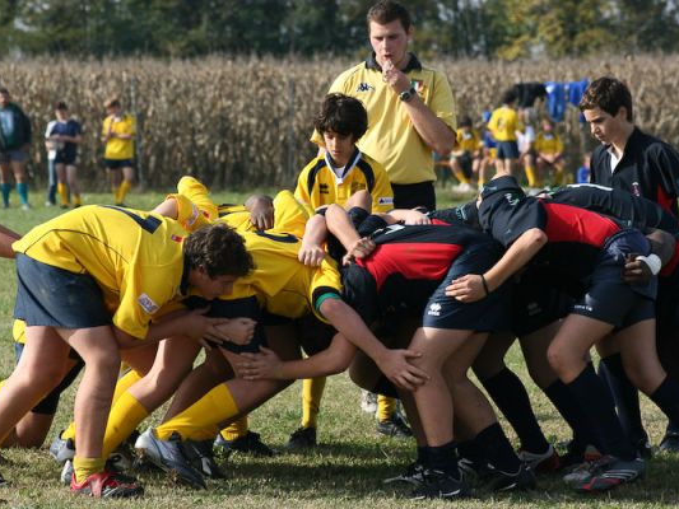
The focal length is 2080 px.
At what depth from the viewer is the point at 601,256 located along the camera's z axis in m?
9.38

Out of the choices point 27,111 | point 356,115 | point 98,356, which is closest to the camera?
point 98,356

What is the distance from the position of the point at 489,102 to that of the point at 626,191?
35.2 m

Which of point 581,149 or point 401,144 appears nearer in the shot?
point 401,144

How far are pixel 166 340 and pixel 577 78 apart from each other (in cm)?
3862

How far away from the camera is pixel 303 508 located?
8789mm

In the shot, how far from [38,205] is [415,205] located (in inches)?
952

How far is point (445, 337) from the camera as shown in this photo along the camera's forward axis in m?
9.19

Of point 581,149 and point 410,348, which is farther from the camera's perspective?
point 581,149

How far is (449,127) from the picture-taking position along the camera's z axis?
38.7ft

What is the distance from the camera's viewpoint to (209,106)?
43.7 m

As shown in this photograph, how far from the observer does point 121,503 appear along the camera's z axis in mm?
8673

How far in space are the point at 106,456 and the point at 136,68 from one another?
118 feet

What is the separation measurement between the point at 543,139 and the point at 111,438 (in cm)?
3458

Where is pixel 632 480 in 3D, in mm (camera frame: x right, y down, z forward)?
(1344, 1037, 9530)

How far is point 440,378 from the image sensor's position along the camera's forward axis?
9.25 m

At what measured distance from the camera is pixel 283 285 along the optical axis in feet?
31.2

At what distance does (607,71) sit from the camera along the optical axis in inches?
1877

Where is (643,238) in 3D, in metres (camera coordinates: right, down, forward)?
(1.38, -0.07, 9.44)

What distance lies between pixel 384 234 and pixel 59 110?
89.1 ft

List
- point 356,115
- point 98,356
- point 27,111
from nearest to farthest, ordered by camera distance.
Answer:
point 98,356 → point 356,115 → point 27,111

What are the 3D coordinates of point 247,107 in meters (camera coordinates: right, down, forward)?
(-1.94, -3.11, 43.83)

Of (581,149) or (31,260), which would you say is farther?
(581,149)
